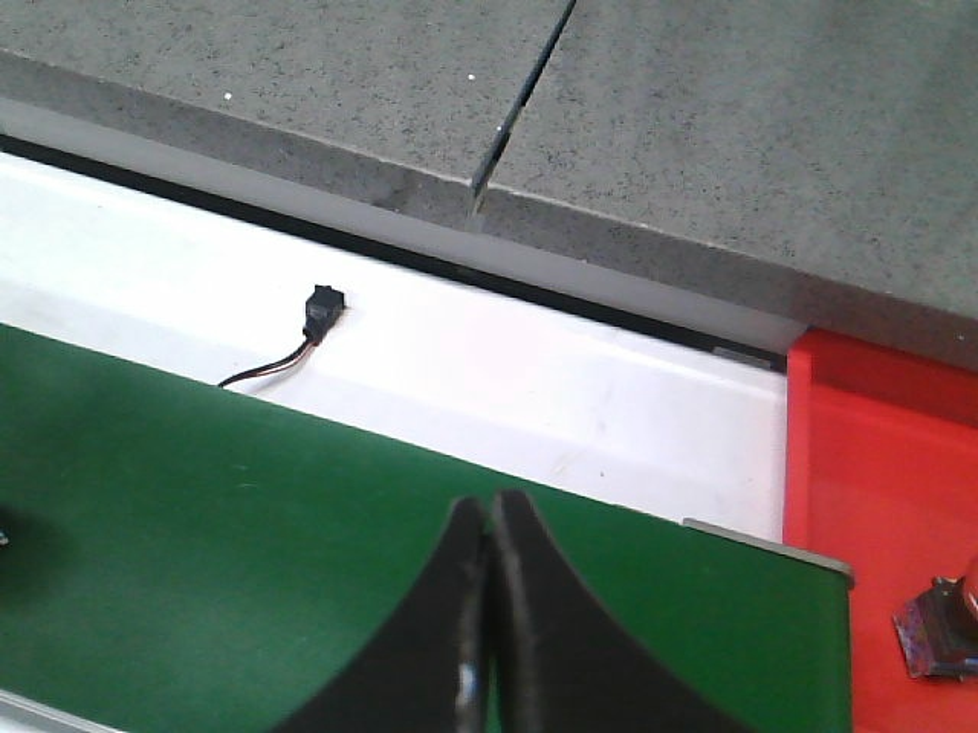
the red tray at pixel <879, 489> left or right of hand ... Right
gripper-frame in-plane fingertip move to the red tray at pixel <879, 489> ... 0.230 metres to the right and 0.165 metres down
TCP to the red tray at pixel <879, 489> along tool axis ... 0.297 metres
